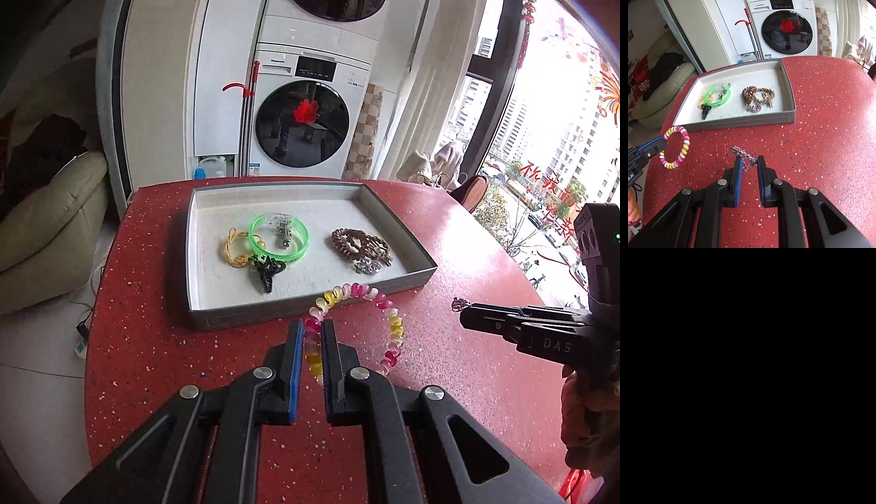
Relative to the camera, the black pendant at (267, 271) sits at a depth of 248 mm.
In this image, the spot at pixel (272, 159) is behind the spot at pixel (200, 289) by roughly 933 mm.
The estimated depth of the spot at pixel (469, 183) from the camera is 756 mm.
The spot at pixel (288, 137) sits 1106 mm from the camera.
